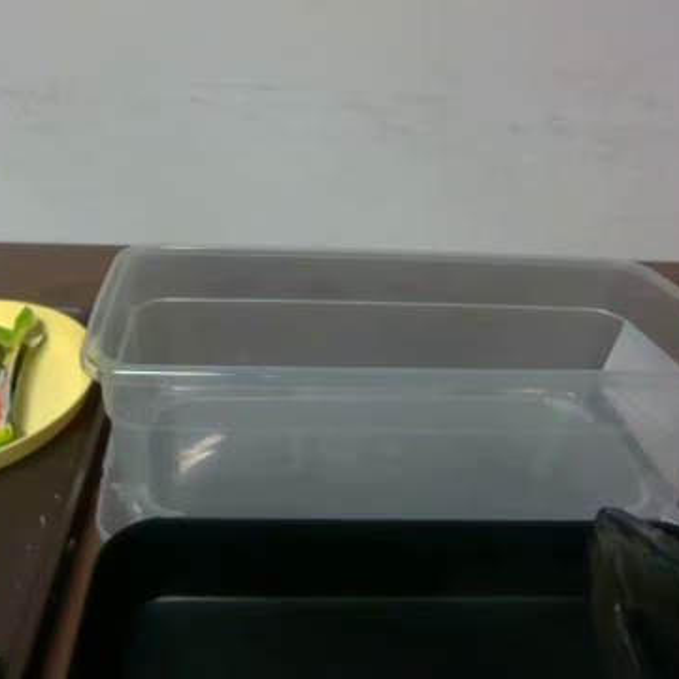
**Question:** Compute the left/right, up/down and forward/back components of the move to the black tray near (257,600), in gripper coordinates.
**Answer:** Left by 0.9 centimeters, down by 15.0 centimeters, forward by 12.8 centimeters

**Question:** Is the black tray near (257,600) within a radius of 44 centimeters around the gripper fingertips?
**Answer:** Yes

